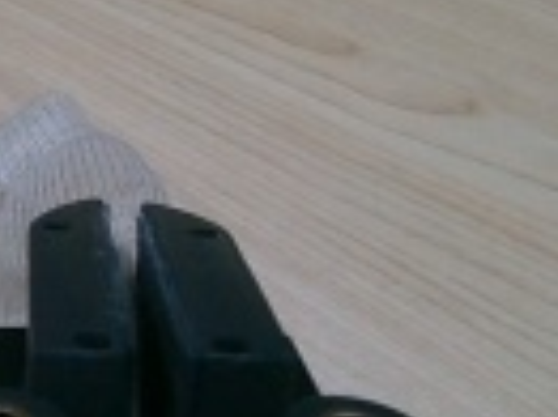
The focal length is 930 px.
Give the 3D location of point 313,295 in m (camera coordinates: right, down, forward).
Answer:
(0.006, 0.018, 0.200)

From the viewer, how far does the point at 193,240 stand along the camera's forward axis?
3.87 inches

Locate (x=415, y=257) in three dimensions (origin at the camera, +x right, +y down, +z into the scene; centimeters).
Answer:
(2.8, 1.1, 21.1)

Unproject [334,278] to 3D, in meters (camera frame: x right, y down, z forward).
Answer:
(0.011, 0.015, 0.204)

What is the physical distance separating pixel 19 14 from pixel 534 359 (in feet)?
0.490

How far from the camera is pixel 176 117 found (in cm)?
22.7

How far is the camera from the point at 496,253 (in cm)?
21.7

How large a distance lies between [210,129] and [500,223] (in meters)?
0.068

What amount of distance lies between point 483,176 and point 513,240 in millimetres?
18

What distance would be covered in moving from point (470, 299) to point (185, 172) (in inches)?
2.63

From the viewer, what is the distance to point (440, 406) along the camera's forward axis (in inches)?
7.45

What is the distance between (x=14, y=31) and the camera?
0.778 feet

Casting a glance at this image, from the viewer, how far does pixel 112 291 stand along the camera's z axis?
0.086m

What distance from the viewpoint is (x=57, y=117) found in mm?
114

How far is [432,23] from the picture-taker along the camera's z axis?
263 mm

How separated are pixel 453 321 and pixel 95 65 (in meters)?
0.105

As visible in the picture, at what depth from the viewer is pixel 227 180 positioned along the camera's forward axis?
21.7 cm

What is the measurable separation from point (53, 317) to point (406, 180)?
0.506 feet
